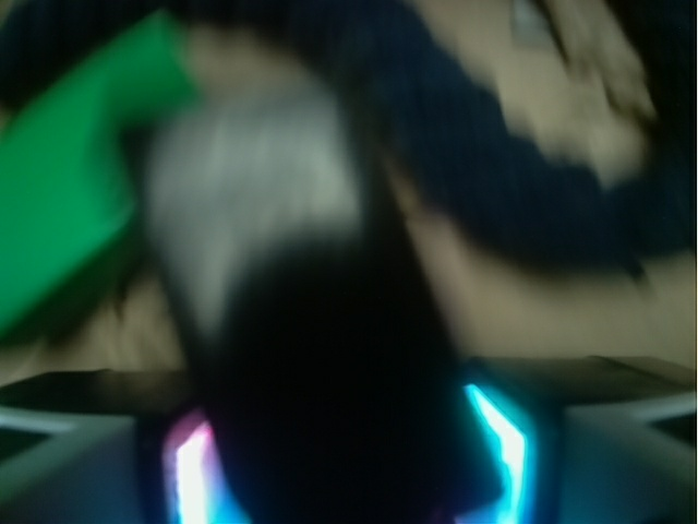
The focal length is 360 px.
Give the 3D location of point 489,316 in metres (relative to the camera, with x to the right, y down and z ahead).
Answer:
(0.031, 0.010, 0.070)

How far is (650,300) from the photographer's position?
6.9 centimetres

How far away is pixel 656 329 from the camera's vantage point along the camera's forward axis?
6.9 centimetres

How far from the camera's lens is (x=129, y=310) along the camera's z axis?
0.07m

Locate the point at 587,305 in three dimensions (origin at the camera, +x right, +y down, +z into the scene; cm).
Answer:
(5.2, 0.8, 7.0)

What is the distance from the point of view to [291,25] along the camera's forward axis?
74mm

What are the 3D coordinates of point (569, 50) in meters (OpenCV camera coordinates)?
(0.052, -0.047, 0.073)

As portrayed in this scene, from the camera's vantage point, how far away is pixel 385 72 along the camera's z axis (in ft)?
0.24

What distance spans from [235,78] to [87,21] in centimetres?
3.2

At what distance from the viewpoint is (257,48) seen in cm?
7.5

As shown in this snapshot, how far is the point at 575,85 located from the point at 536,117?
1.2cm

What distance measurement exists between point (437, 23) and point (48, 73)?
83 mm

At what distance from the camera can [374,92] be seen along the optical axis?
7.5 cm

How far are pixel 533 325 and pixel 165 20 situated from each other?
98 millimetres

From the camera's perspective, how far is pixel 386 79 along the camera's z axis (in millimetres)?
74

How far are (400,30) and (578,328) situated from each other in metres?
0.07

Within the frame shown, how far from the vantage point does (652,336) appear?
2.70 inches
